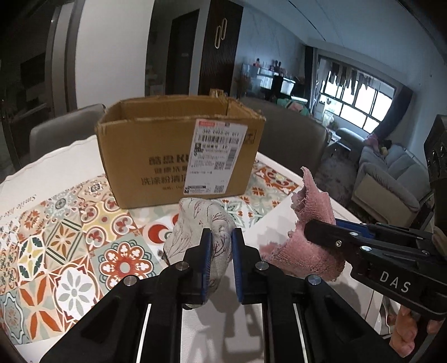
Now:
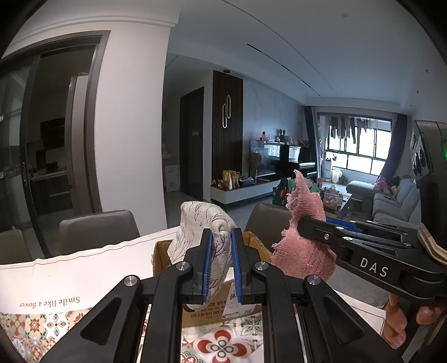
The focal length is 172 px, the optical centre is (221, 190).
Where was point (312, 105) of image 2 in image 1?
[314, 47]
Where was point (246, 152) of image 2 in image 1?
[236, 75]
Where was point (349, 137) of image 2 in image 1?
[348, 87]
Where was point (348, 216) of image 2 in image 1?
[334, 158]
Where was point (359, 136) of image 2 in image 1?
[358, 90]
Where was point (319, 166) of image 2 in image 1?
[311, 105]
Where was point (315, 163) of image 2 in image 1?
[307, 101]
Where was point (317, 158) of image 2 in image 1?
[311, 98]
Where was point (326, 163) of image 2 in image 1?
[319, 105]
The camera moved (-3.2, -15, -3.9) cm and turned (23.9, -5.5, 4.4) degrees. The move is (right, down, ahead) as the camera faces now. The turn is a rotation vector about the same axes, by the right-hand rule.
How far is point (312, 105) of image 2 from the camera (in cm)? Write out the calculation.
Match in image 1: (314, 47)
Lens distortion: too large to triangulate
Estimated depth: about 387.1 cm
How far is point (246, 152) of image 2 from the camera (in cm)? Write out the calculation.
Match in image 1: (236, 75)
Lens distortion: too large to triangulate
Estimated depth: about 314.5 cm
